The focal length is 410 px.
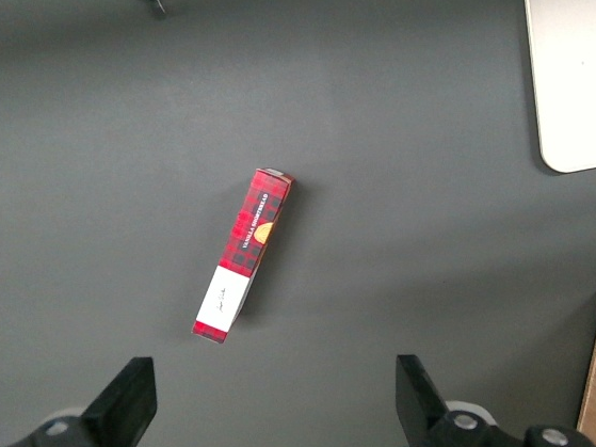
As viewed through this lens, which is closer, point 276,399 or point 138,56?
point 138,56

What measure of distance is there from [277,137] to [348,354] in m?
0.32

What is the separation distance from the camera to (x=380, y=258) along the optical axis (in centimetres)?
57.1

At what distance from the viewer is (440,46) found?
0.53 m

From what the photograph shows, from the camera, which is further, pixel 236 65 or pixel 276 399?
pixel 276 399

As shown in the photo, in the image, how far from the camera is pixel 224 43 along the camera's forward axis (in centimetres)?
53.4

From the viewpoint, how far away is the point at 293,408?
1.999 feet

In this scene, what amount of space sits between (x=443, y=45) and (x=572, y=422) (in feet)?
1.89

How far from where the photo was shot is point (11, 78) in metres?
0.55

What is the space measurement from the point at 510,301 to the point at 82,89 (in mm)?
650

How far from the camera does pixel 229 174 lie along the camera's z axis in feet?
1.84

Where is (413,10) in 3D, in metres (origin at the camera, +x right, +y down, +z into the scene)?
(0.146, -0.270, 0.521)

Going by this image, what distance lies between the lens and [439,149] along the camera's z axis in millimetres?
546

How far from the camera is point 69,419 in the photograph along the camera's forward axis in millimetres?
103

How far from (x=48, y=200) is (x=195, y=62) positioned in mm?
278

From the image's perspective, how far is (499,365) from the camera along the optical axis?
589 millimetres

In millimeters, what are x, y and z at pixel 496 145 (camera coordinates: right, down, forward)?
(263, -103, 544)

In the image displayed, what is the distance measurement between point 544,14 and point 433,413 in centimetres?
59.0

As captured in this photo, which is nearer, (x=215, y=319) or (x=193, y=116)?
(x=215, y=319)

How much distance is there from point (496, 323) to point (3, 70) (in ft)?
2.47

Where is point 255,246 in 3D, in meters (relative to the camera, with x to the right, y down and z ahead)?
(-0.050, 0.027, 0.484)
